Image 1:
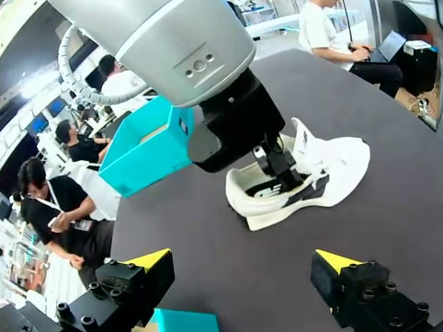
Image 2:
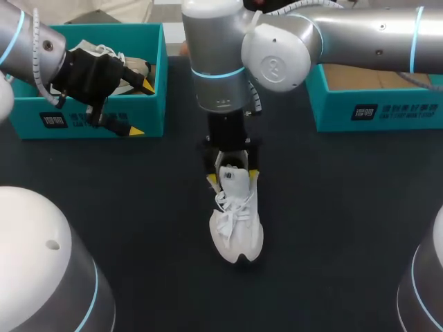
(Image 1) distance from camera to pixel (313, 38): 92.0 cm
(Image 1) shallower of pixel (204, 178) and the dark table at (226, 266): The dark table at (226, 266)
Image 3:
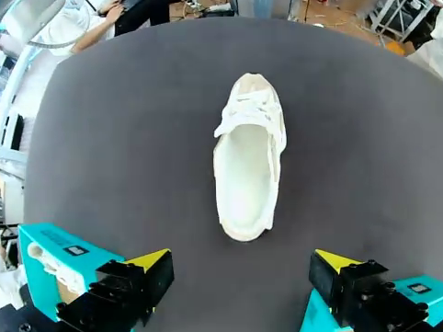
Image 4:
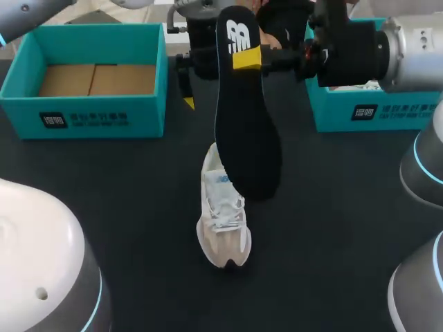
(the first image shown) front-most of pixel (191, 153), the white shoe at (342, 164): Pixel (191, 153)
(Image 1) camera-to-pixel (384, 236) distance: 22.3 cm
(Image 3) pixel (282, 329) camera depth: 28.8 cm
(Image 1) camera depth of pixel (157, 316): 17.4 cm
